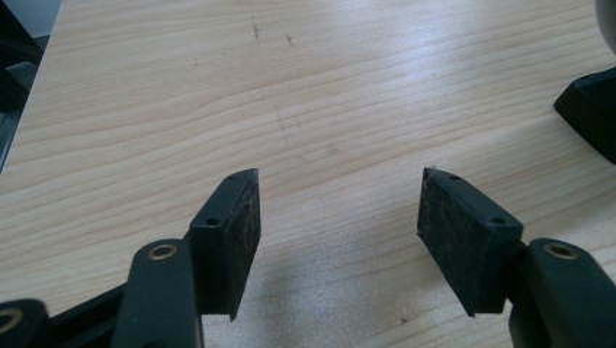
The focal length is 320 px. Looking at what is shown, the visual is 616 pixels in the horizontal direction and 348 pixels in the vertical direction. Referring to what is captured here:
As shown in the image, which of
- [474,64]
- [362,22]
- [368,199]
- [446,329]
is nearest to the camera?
[446,329]

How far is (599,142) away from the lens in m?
0.146

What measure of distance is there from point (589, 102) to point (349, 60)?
12.4cm

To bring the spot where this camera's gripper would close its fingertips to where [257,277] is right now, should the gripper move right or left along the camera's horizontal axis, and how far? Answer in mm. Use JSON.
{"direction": "left", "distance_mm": 30}

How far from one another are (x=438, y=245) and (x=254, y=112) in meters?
0.123

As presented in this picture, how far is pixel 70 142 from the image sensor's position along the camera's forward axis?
0.571 ft

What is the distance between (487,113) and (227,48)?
0.166 m

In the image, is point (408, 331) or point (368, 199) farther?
point (368, 199)

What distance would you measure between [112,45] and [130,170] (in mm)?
123

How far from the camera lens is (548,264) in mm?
60

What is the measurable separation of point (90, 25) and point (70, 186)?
0.522 feet

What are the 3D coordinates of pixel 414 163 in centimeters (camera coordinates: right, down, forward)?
(5.1, -0.5, 15.1)

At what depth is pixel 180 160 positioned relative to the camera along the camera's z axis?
0.162 m

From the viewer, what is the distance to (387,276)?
0.400 ft

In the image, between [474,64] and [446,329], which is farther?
[474,64]

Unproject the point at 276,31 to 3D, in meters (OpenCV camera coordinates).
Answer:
(-0.023, -0.101, 0.222)

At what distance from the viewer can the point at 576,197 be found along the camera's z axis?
0.443ft

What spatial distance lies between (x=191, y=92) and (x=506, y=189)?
177mm

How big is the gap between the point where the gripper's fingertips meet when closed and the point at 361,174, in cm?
3.9

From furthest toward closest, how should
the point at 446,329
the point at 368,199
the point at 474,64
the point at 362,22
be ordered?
the point at 362,22 → the point at 474,64 → the point at 368,199 → the point at 446,329

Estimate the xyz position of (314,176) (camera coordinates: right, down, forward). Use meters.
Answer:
(0.003, 0.001, 0.151)

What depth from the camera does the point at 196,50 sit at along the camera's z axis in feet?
0.706

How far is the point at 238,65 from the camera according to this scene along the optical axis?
0.665 ft

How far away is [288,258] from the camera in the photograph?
129 millimetres

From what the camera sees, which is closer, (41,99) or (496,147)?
(496,147)

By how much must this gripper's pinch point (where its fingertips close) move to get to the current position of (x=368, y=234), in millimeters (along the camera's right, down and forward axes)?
(15, 18, 19)

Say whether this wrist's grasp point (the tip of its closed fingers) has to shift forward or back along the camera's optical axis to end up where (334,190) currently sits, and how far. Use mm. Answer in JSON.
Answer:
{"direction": "forward", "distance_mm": 32}
